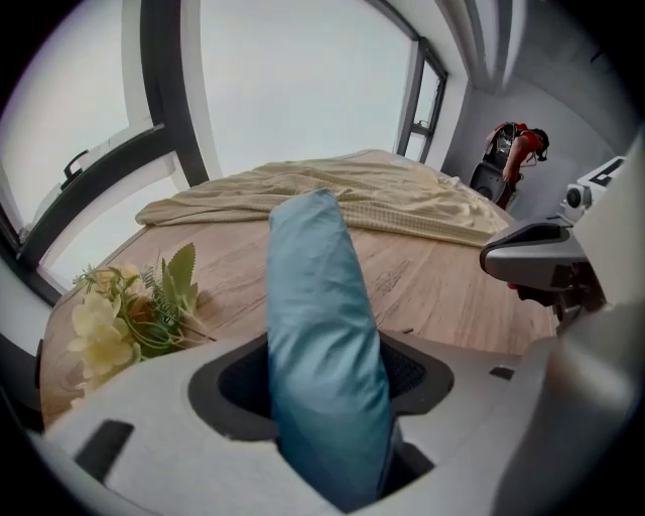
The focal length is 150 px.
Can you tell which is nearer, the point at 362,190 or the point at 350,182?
the point at 362,190

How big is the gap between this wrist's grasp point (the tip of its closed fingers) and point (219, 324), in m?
0.10

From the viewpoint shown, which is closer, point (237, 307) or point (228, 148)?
point (237, 307)

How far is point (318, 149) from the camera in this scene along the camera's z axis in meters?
0.77

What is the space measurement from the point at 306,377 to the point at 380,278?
0.11m

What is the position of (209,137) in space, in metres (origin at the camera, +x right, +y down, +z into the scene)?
(-0.430, -0.450, 0.403)

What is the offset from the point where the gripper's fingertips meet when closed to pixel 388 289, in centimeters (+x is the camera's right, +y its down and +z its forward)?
(5.7, -2.0, 3.3)

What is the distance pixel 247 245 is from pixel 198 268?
0.07 metres

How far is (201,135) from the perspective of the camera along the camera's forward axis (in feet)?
1.21

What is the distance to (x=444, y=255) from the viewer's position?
0.18 meters

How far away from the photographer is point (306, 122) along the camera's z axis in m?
0.62

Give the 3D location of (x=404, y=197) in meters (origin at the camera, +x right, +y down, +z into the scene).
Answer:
(0.154, -0.114, 0.259)

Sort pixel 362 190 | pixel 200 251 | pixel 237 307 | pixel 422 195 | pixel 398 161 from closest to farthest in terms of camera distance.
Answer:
pixel 237 307, pixel 200 251, pixel 362 190, pixel 422 195, pixel 398 161

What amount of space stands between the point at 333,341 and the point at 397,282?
102 mm

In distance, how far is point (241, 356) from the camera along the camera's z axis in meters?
0.07

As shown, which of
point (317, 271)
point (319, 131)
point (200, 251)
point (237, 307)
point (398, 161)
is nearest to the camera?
point (317, 271)

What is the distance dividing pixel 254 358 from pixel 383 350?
0.08 metres

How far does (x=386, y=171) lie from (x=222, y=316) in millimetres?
456

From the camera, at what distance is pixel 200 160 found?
382mm

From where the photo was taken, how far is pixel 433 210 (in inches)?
9.34

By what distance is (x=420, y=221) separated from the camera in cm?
20.6

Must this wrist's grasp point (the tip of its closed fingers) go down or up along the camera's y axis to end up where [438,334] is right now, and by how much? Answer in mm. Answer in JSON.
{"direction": "down", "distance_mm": 19}

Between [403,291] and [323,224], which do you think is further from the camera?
[403,291]

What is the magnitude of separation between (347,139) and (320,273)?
109.0cm

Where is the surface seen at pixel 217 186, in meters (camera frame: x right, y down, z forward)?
(-0.213, -0.140, 0.254)

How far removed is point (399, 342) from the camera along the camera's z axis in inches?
3.25

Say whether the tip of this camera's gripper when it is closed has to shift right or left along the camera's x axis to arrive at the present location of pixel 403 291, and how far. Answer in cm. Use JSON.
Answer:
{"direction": "right", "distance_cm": 7.3}
